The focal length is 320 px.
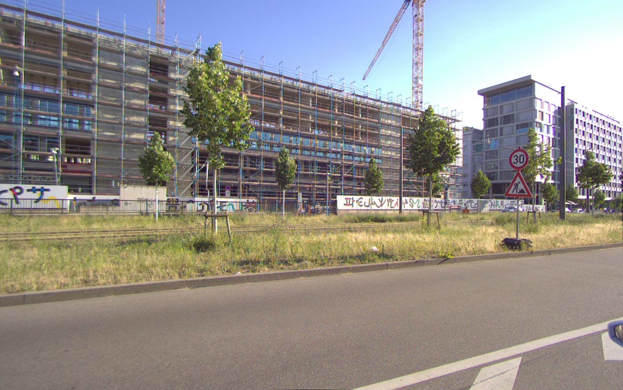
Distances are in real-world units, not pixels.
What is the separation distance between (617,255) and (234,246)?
34.5 feet

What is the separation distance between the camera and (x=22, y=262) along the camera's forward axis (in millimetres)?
6447

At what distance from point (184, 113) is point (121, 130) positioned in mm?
35708

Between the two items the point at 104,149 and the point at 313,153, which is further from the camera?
the point at 313,153

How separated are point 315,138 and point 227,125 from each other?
4527 cm

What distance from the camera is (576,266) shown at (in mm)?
7213

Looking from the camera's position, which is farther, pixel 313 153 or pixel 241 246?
pixel 313 153

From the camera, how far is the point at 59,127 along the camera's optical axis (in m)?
35.3

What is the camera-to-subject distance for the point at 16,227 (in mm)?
15257

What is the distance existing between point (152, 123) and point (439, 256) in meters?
47.3

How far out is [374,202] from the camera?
51995mm

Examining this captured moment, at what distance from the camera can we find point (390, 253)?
780cm

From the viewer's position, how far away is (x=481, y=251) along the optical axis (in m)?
8.15

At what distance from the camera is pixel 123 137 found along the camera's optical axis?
127 ft

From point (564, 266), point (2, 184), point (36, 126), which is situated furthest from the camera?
point (36, 126)

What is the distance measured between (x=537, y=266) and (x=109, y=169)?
42.7 m

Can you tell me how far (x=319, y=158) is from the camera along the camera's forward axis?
52.1 metres

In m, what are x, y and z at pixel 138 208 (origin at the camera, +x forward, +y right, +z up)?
(28.64, -15.70, -0.92)

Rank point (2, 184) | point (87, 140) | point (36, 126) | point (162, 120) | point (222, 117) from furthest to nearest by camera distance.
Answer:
point (162, 120), point (87, 140), point (36, 126), point (2, 184), point (222, 117)

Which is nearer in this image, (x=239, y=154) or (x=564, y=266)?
(x=564, y=266)

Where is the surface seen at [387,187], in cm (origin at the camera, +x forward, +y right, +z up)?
(6076, 1399, 185)

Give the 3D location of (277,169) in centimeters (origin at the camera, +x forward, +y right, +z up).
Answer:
(2720, -312, 228)

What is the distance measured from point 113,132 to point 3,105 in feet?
31.1
